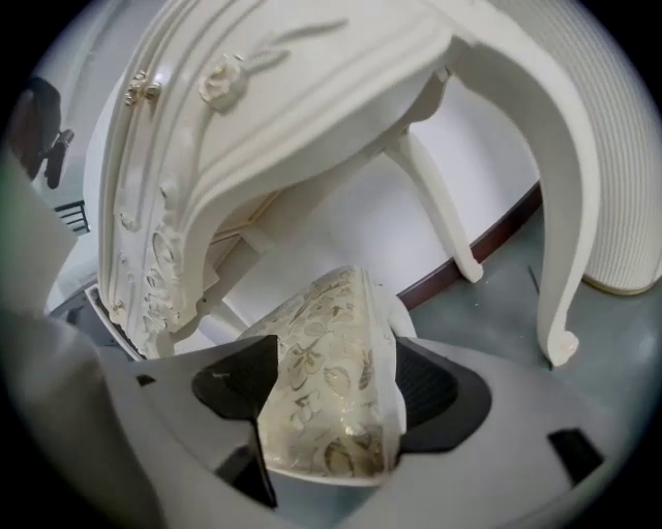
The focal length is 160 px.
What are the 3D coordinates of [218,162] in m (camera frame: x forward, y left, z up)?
(0.059, 0.058, 0.050)

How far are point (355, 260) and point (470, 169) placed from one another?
507mm

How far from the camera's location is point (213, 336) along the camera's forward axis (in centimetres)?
65.7

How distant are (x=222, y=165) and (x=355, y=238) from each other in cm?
46.8

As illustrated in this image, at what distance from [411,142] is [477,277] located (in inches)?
19.60

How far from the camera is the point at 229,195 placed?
74 millimetres

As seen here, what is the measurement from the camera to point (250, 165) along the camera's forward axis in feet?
0.197

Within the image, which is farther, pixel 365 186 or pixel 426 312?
pixel 426 312

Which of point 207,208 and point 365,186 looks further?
point 365,186

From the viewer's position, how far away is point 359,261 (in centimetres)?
54.2

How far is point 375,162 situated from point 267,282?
0.575 metres

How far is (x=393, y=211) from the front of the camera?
469 millimetres

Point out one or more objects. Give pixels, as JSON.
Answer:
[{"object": "cushion", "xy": [325, 362]}]

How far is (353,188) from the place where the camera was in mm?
449

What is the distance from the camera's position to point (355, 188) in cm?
44.9

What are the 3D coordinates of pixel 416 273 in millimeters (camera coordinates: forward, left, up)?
(545, -303, -40)

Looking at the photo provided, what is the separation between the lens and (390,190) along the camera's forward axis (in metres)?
0.445

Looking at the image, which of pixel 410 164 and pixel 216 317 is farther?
pixel 216 317
